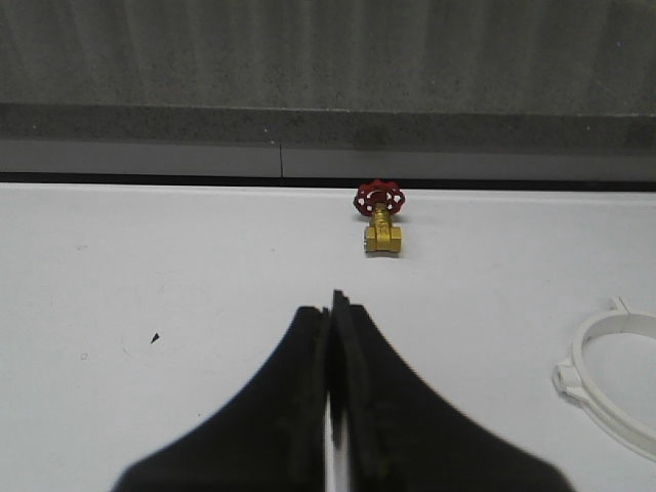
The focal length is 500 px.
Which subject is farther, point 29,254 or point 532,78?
point 532,78

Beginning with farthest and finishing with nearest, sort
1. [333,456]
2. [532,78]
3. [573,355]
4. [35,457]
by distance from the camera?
[532,78] → [573,355] → [35,457] → [333,456]

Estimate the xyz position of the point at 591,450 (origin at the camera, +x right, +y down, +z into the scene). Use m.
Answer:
(0.169, 0.146, 0.326)

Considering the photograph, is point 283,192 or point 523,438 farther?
point 283,192

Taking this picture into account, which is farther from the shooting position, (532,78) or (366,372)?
(532,78)

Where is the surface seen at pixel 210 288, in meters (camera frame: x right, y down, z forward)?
(-0.105, 0.058, 0.445)

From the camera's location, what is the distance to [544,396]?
359 millimetres

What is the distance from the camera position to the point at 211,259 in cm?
47.8

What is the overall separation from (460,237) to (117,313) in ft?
1.075

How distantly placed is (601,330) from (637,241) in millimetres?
148

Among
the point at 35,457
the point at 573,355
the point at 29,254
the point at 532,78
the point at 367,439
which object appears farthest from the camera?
the point at 532,78

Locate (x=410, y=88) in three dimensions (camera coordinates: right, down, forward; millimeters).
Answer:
(92, -152, 568)

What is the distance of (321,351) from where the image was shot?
0.328 feet

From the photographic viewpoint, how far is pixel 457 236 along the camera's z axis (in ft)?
1.677

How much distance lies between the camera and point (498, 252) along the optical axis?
19.30 inches

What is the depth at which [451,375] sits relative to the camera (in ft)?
1.222

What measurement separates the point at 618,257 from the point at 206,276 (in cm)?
38.9

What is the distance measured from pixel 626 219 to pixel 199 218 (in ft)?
1.472

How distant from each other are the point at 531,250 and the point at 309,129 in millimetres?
260

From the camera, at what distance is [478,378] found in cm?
37.1

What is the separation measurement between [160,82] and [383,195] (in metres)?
0.291

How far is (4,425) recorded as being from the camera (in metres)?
0.336

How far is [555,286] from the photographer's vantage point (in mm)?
453
